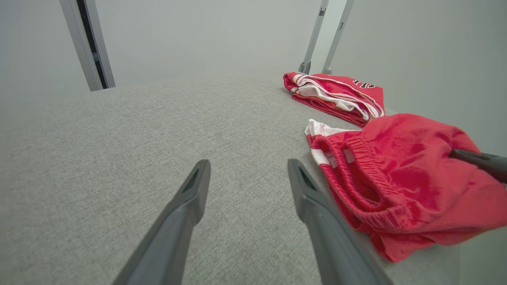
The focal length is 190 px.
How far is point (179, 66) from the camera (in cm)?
63.5
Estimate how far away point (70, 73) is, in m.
0.45
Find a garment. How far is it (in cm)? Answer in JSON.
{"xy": [418, 198], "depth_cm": 14.0}
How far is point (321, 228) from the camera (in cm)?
6.7
